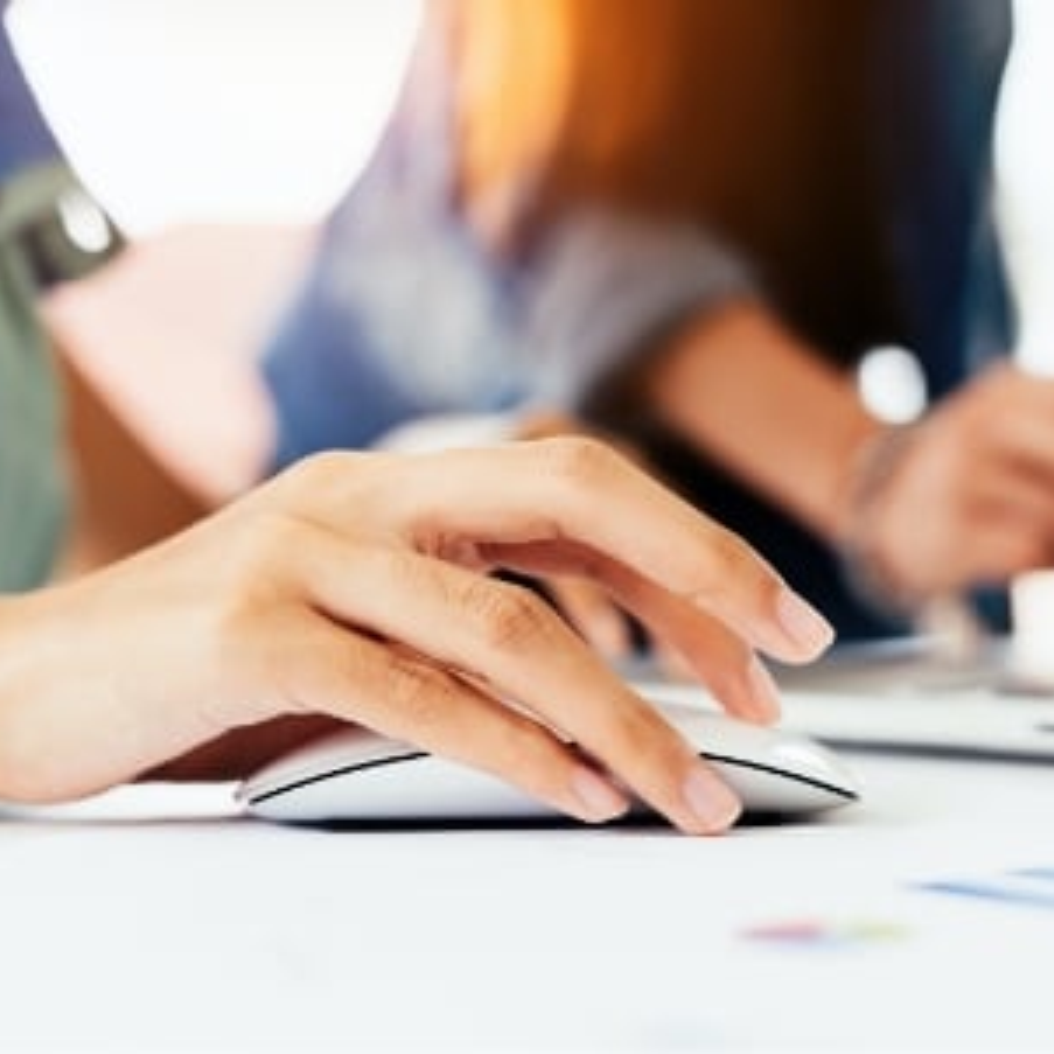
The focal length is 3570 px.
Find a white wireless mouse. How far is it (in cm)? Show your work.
Pixel: (481, 796)
Edge pixels: (236, 789), (845, 768)
Size in the image = sqrt((845 - 236)^2 + (789 - 768)^2) = 609 px
Actual size: about 10.8 cm
Depth = focal length * actual size / size in the image = 3570 * 10.8 / 609 = 63.3 cm
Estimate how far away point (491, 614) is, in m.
0.611
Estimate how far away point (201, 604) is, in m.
0.634
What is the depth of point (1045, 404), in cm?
94.0
